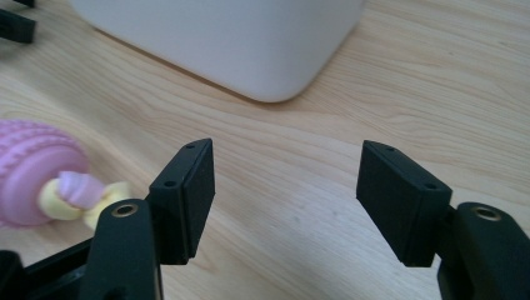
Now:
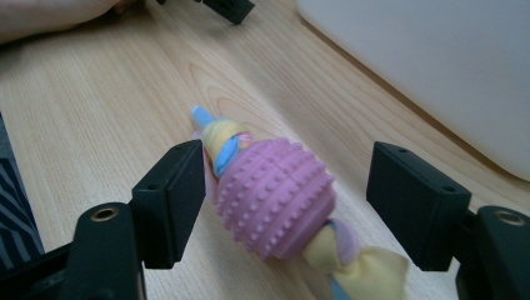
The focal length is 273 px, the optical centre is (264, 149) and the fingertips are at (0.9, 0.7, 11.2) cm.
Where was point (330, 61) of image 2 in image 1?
[119, 55]
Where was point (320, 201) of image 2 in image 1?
[32, 158]
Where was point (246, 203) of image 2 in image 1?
out of view
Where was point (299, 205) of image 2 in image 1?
[2, 164]
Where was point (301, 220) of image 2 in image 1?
[8, 176]
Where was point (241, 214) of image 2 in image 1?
out of view
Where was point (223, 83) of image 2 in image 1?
[11, 99]
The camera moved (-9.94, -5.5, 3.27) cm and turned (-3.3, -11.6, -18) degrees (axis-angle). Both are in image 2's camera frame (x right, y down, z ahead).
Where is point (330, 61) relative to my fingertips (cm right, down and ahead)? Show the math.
Match in image 1: (119, 55)
Lens distortion: small
Without the rotation = (119, 55) rotated by (3.3, 11.6, 18) degrees = (216, 14)
Parallax in x = 216 - 330 = -114 px
Pixels from centre = 216 - 264 = -48 px
Depth = (focal length * move right - pixels from centre * move ahead) / parallax = (273 * (-9.94) - (-48) * 3.27) / (-114) = (-2713.62 - (-156.96)) / (-114) = -2556.66 / (-114) = 22.4 cm
Right of the camera = (x - centre x) * depth / focal length = (330 - 264) * 22.4 / 273 = 5.4 cm
Down from the camera = (y - centre y) * depth / focal length = (61 - 149) * 22.4 / 273 = -7.2 cm
From the fingertips = (right, down, depth) - fingertips = (5.4, -7.2, 22.4) - (0.9, 0.7, 11.2) = (4.5, -7.9, 11.2) cm
Between the fingers? no
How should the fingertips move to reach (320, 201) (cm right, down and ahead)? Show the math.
Match in image 1: (32, 158)
Lens distortion: small
Without the rotation = (32, 158) rotated by (3.3, 11.6, 18) degrees = (122, 87)
Parallax in x = 122 - 320 = -198 px
Pixels from centre = 122 - 264 = -142 px
Depth = (focal length * move right - pixels from centre * move ahead) / parallax = (273 * (-9.94) - (-142) * 3.27) / (-198) = (-2713.62 - (-464.34)) / (-198) = -2249.28 / (-198) = 11.4 cm
Right of the camera = (x - centre x) * depth / focal length = (320 - 264) * 11.4 / 273 = 2.3 cm
Down from the camera = (y - centre y) * depth / focal length = (201 - 149) * 11.4 / 273 = 2.2 cm
From the fingertips = (right, down, depth) - fingertips = (2.3, 2.2, 11.4) - (0.9, 0.7, 11.2) = (1.4, 1.5, 0.2) cm
Between the fingers? maybe
